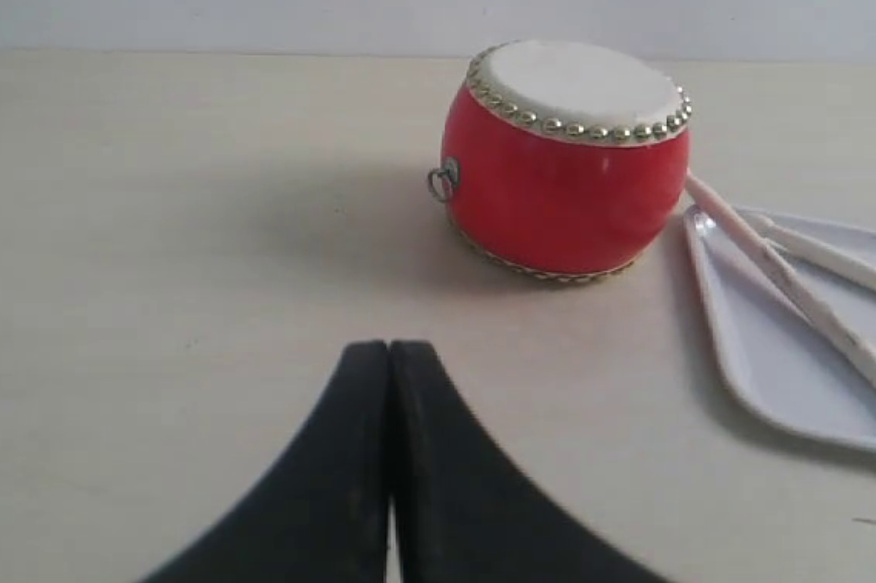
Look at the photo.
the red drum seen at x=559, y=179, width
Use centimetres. 13.4 cm
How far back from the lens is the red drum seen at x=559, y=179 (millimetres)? 389 mm
